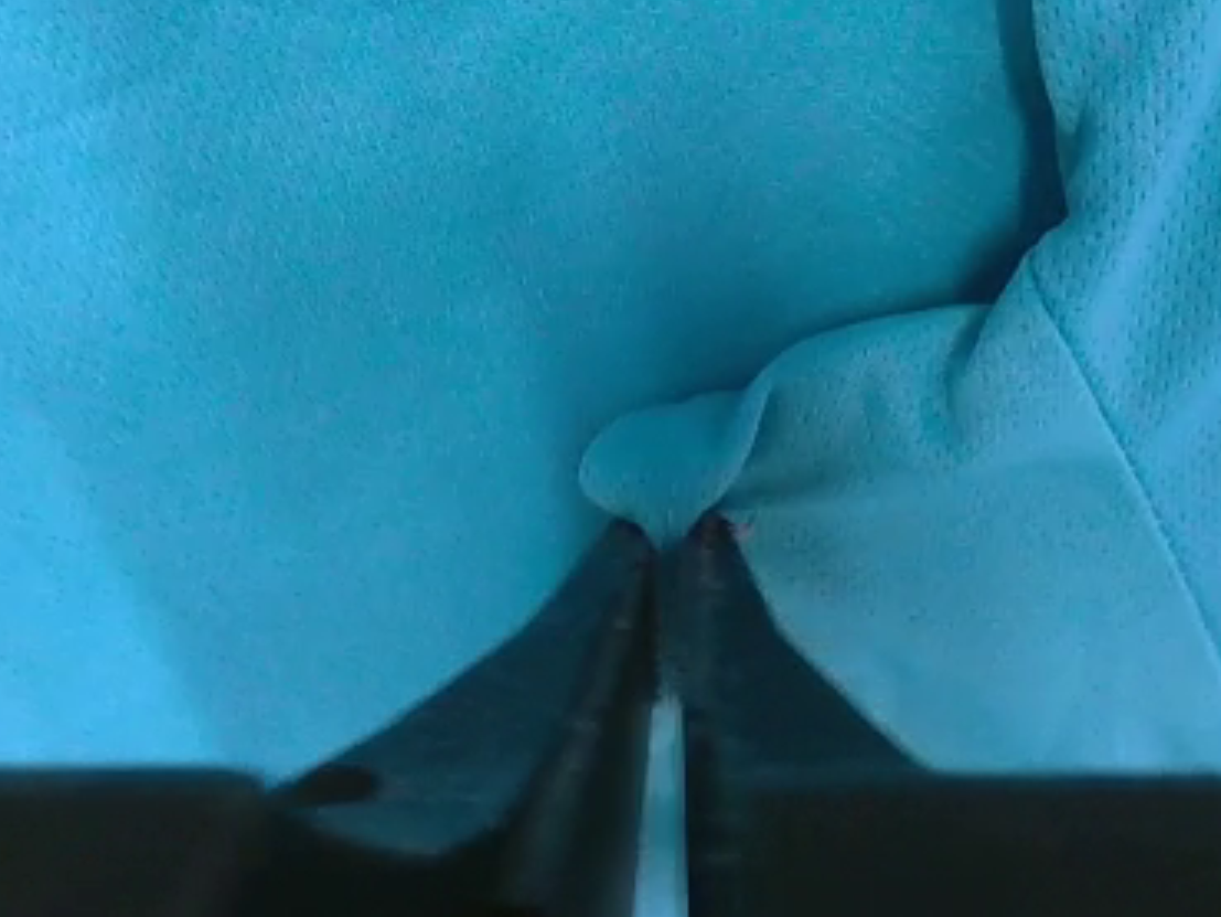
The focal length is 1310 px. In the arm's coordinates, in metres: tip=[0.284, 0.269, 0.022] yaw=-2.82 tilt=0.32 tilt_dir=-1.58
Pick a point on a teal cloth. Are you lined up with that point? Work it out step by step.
Teal cloth: pixel (1067, 107)
Spot straight below the gripper: (663, 501)
Error right in the image ≈ 0.039 m
Error up in the image ≈ 0.051 m
Image right, in the arm's axes = (cos(yaw), sin(yaw)) = (cos(-2.82), sin(-2.82)) = (-0.949, -0.316)
Image up, in the arm's axes = (-sin(yaw), cos(yaw)) = (0.316, -0.949)
Move = error right × image right + error up × image up = 0.039 × (-0.949, -0.316) + 0.051 × (0.316, -0.949) = (-0.021, -0.061) m
New position = tip + move = (0.284, 0.269) + (-0.021, -0.061) = (0.263, 0.208) m
Distance to move = √((-0.021)² + (-0.061)²) = 0.065 m
Lined up (within 0.02 m)? 0.065 ≥ 0.02, so no
